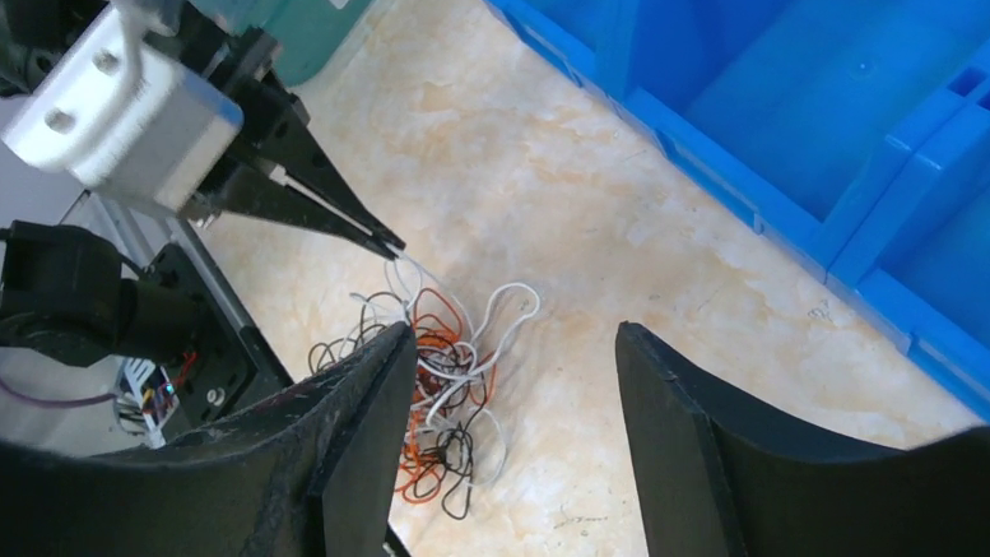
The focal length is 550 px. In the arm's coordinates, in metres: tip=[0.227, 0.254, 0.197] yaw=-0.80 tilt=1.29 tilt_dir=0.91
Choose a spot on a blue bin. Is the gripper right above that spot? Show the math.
Blue bin: pixel (954, 264)
Where the gripper would land: (660, 407)
Offset right in the picture ≈ 0.150 m
Offset up in the picture ≈ 0.059 m
Picture right, in the arm's axes = (cos(yaw), sin(yaw)) = (cos(-0.80), sin(-0.80)) = (0.697, -0.717)
Picture up, in the arm's axes = (-sin(yaw), cos(yaw)) = (0.717, 0.697)
Move = offset right × picture right + offset up × picture up = 0.150 × (0.697, -0.717) + 0.059 × (0.717, 0.697) = (0.147, -0.066) m
Target = tip + move = (0.227, 0.254) + (0.147, -0.066) = (0.374, 0.188) m
Length of the move = √(0.147² + (-0.066)²) = 0.161 m
Lined up (within 0.02 m)? 0.161 ≥ 0.02, so no
